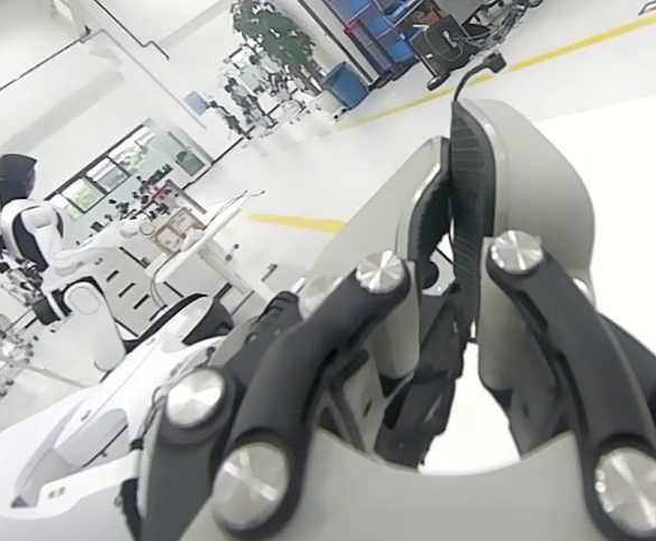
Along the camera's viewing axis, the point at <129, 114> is 7.09 meters out.
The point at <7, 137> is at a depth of 6.81 meters.
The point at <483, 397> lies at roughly 0.47 meters from the camera.
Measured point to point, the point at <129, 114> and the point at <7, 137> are 1.26 meters apart.
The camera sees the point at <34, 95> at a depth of 6.86 meters.
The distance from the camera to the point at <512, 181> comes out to 0.10 meters.
